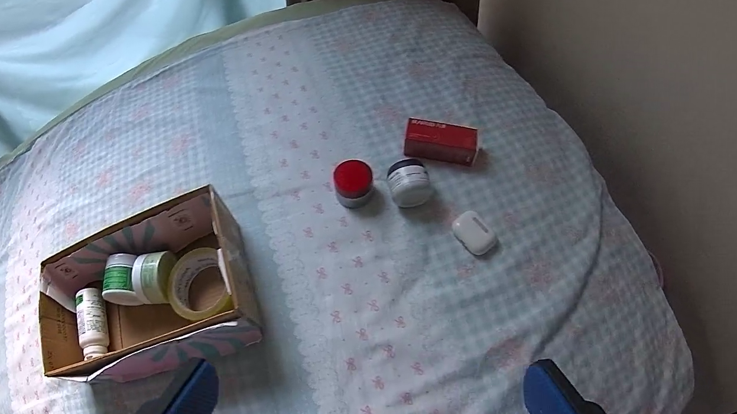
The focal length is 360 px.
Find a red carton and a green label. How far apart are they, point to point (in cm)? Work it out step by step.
Red carton: pixel (431, 139), depth ≈ 47.5 cm
Green label: pixel (116, 278), depth ≈ 39.2 cm
Difference across the image ≈ 45.9 cm
Depth difference = 47.5 - 39.2 = 8.3 cm
Distance = √(difference across the image² + depth difference²) = √(45.9² + 8.3²) = 46.6 cm
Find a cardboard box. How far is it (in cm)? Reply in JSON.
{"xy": [172, 219], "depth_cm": 41.5}
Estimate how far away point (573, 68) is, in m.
0.590
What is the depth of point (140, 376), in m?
0.397
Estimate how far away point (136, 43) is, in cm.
75.4
